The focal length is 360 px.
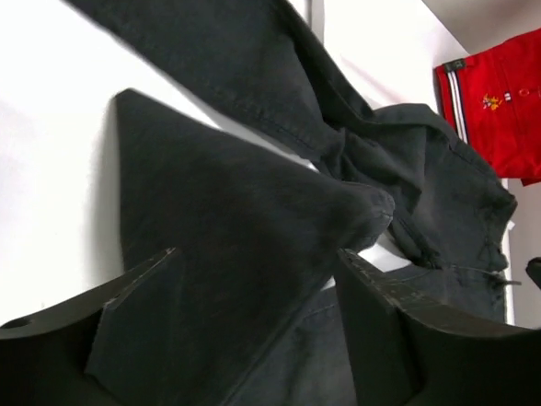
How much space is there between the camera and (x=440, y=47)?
66.1cm

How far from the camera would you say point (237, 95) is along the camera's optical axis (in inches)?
12.63

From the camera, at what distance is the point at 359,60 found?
0.482 m

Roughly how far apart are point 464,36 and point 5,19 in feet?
2.650

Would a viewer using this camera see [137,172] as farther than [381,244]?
No

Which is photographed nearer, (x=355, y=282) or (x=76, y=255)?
(x=355, y=282)

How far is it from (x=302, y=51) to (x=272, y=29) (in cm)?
3.7

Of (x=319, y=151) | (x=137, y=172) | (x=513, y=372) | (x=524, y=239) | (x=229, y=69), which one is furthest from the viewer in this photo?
(x=524, y=239)

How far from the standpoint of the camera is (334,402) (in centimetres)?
33.2

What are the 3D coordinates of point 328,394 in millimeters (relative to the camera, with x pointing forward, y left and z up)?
(329, -54, -179)

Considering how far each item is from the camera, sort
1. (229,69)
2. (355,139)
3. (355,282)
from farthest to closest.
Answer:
(355,139)
(229,69)
(355,282)

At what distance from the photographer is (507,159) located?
564mm

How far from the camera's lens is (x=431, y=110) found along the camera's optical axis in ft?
1.366

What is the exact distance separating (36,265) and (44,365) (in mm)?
192

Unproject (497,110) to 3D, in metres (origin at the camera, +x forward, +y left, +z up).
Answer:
(0.586, -0.370, 0.151)

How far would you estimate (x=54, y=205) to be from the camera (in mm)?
230

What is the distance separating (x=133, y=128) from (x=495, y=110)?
577 mm

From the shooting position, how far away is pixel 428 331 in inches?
2.41

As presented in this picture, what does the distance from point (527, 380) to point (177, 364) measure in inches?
7.41

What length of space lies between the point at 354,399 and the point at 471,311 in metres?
0.289

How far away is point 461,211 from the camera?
1.838 ft

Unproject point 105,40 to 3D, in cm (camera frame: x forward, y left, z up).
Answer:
(27.0, 12.3, 12.0)

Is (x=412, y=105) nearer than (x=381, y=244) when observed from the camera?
Yes
